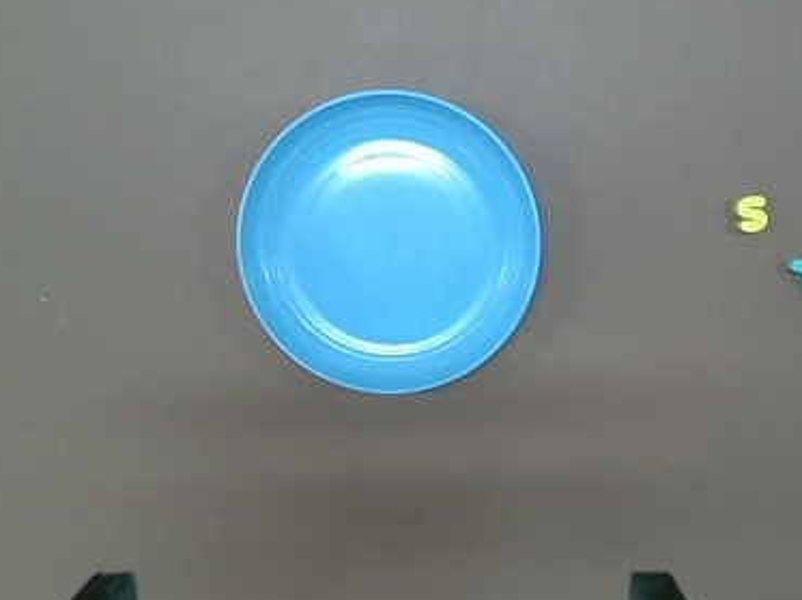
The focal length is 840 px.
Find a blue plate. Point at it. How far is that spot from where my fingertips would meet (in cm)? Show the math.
Where the fingertips would meet: pixel (386, 591), depth ≈ 16.4 cm
Blue plate: pixel (385, 224), depth ≈ 55.9 cm
Ahead = object depth - fingertip depth = 55.9 - 16.4 = 39.5 cm
Right of the fingertips ≈ -2.5 cm
Down from the fingertips ≈ -9.7 cm
Distance = sqrt(ahead^2 + right^2 + down^2) = sqrt(39.5^2 + (-2.5)^2 + (-9.7)^2) = 40.8 cm
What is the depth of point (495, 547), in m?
0.587
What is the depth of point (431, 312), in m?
0.563
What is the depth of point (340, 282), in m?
0.562
